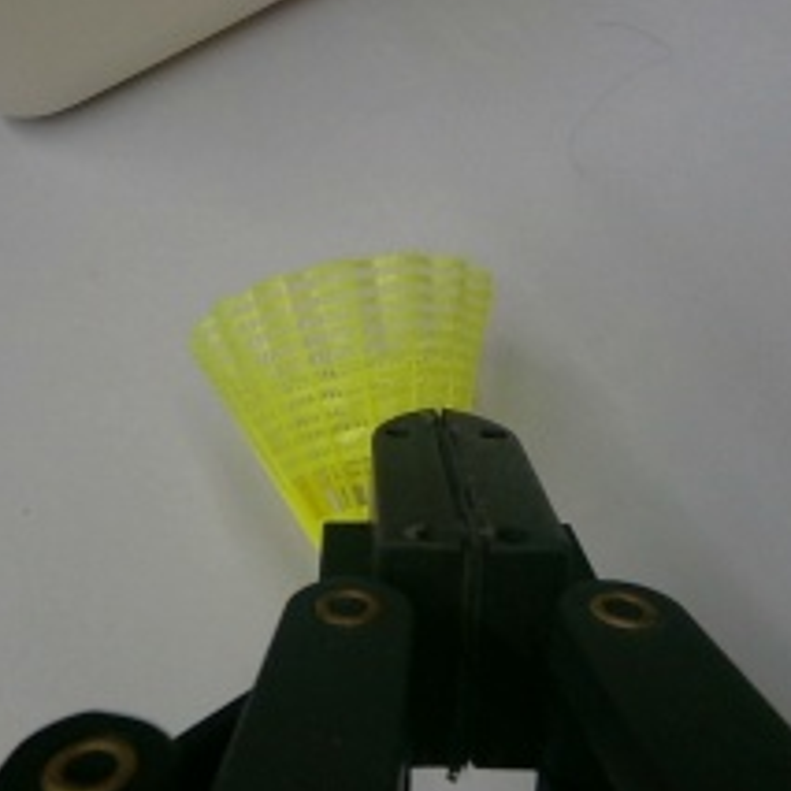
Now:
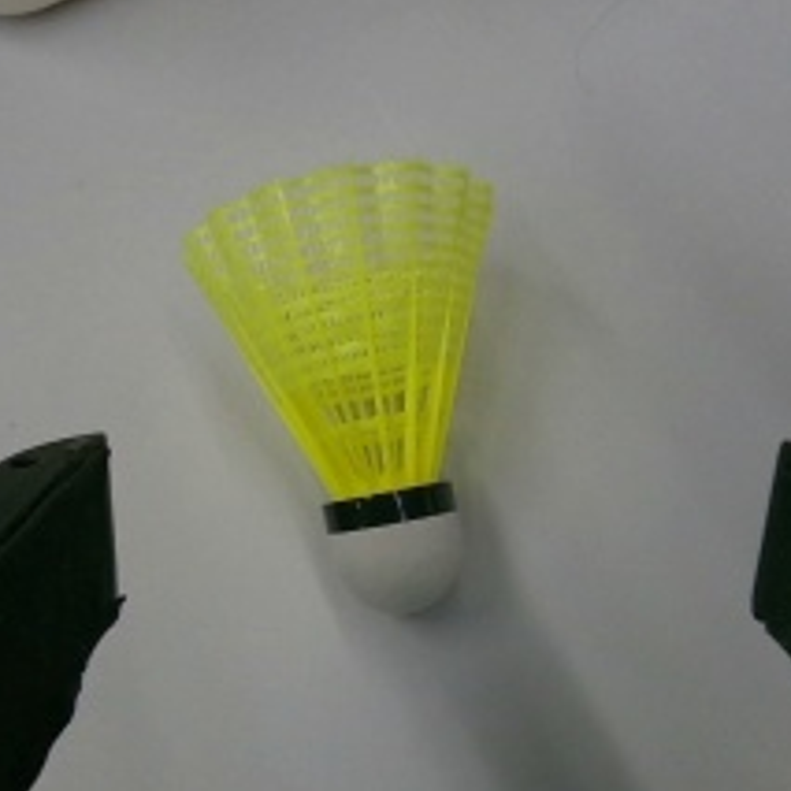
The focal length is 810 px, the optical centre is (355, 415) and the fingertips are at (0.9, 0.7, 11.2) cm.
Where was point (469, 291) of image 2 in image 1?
[469, 375]
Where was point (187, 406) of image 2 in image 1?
[197, 492]
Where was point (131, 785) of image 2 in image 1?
out of view
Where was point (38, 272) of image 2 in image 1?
[54, 363]
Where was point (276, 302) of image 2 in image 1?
[280, 391]
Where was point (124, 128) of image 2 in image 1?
[138, 221]
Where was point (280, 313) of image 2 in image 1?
[284, 401]
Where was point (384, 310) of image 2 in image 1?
[385, 396]
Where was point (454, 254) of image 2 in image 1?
[454, 341]
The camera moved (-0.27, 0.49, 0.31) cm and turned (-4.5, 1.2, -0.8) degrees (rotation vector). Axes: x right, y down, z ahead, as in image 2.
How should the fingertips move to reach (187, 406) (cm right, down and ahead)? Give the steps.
In image 1: (197, 492)
Lens distortion: small
Corrected for the turn = (197, 492) rotated by (4.5, -1.2, 0.8) degrees = (179, 426)
Parallax in y = 426 − 406 = 20 px
Pixels from centre = 426 − 415 = 11 px
Depth = (focal length × move down − pixels from centre × move ahead) ÷ parallax = (810 × 0.49 − 11 × 0.31) ÷ 20 = (396.9 − 3.41) ÷ 20 = 393.49 ÷ 20 = 19.7 cm
Right of the camera = (x − centre x) × depth ÷ focal length = (187 − 355) × 19.7 ÷ 810 = -4.1 cm
Down from the camera = (y − centre y) × depth ÷ focal length = (406 − 415) × 19.7 ÷ 810 = -0.2 cm
From the fingertips = (right, down, depth) − fingertips = (-4.1, -0.2, 19.7) − (0.9, 0.7, 11.2) = (-5.0, -0.9, 8.5) cm
Between the fingers? no
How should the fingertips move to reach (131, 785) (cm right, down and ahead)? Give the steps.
In image 1: out of view, so can't triangulate
Estimated depth ≈ 16.6 cm
Right of the camera = (x − centre x) × depth ÷ focal length = (131 − 355) × 16.6 ÷ 810 = -4.6 cm
Down from the camera = (y − centre y) × depth ÷ focal length = (785 − 415) × 16.6 ÷ 810 = 7.6 cm
From the fingertips = (right, down, depth) − fingertips = (-4.6, 7.6, 16.6) − (0.9, 0.7, 11.2) = (-5.5, 6.9, 5.4) cm
Between the fingers? no
